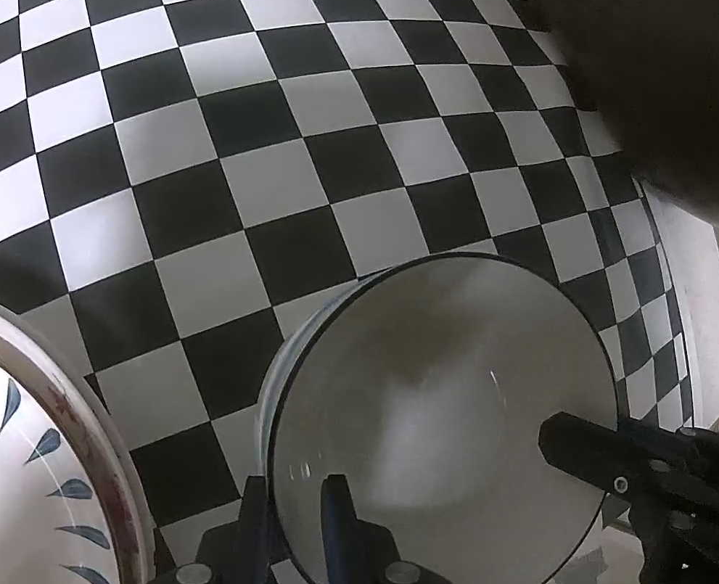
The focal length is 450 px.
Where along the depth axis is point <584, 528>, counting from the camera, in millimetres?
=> Estimated at 150 millimetres.
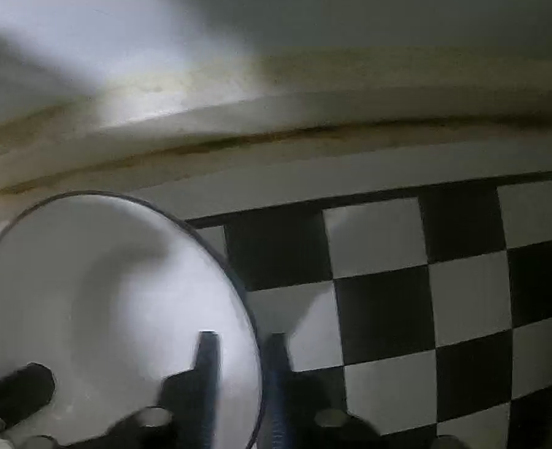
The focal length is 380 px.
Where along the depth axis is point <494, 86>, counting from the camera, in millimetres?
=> Estimated at 130 millimetres.
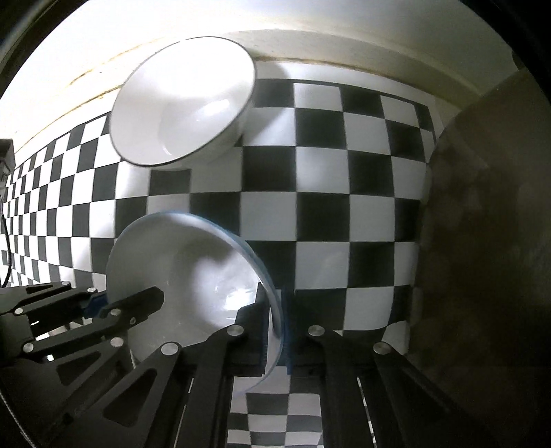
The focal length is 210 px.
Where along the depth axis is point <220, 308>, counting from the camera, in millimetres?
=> Estimated at 164 millimetres.
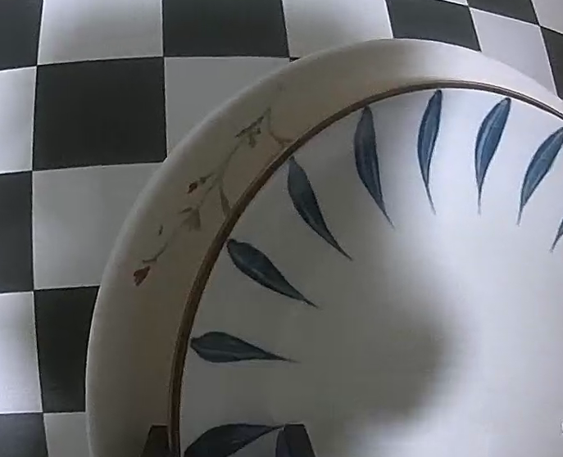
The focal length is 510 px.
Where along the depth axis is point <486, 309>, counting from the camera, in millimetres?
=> Estimated at 152 millimetres.
